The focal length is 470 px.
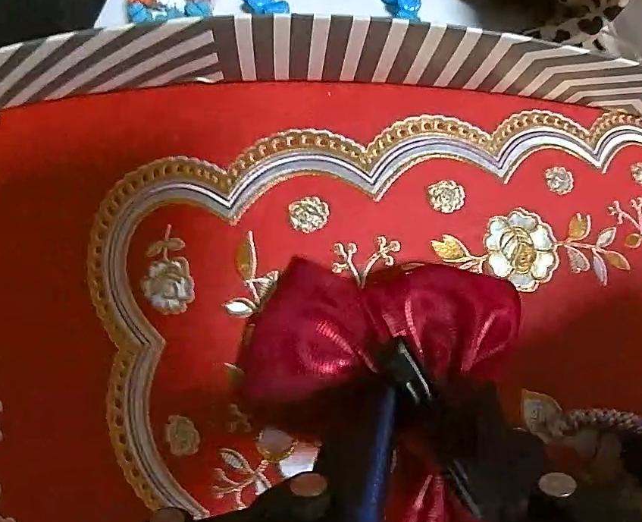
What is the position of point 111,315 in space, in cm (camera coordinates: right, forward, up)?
(-6.7, 13.5, -1.6)

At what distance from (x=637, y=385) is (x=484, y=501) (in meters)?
0.108

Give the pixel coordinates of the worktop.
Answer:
(26, 253)

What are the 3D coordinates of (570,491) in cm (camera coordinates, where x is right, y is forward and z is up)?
(4.1, 6.5, -4.1)

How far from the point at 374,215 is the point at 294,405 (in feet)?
0.205

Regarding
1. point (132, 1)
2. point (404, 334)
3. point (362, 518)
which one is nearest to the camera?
point (362, 518)

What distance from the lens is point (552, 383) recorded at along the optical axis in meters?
0.136

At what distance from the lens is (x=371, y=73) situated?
0.485 feet

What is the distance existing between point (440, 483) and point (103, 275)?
0.117 meters

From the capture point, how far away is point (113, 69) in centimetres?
13.6

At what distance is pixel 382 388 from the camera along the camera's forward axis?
11.0 cm

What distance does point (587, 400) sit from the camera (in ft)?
0.442

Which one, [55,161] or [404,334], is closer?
[404,334]

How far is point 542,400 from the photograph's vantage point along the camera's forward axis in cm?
13.4

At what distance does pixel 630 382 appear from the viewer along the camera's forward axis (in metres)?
0.137

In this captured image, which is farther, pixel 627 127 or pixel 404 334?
pixel 627 127

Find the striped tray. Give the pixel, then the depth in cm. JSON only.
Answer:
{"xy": [358, 59], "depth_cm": 13.8}

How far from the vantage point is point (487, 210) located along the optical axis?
0.148 m

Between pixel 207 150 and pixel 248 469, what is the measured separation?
0.324ft
